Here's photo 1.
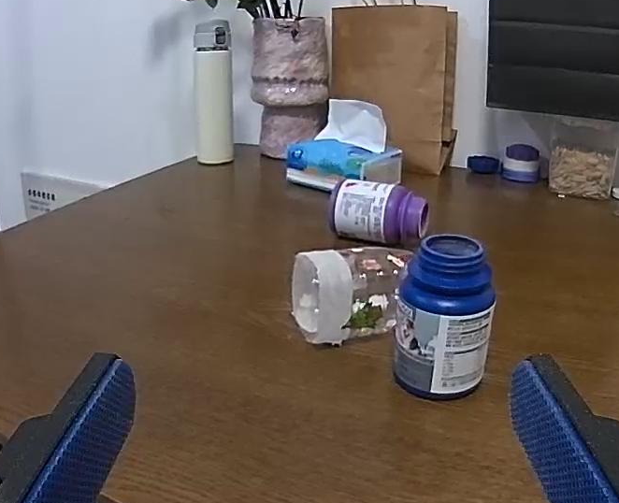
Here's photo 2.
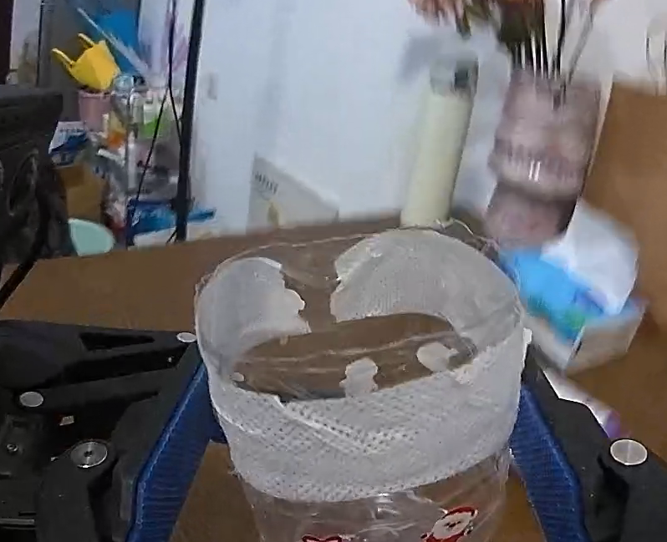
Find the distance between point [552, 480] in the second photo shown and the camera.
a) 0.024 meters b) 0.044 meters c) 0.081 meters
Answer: c
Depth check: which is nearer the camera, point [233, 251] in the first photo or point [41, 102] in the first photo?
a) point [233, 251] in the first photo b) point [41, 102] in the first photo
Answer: a
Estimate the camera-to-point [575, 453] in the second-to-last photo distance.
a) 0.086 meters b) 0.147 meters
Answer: a
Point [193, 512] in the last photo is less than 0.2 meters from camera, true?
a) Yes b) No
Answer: b
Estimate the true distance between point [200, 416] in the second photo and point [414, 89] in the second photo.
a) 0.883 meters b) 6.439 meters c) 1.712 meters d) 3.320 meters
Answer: a
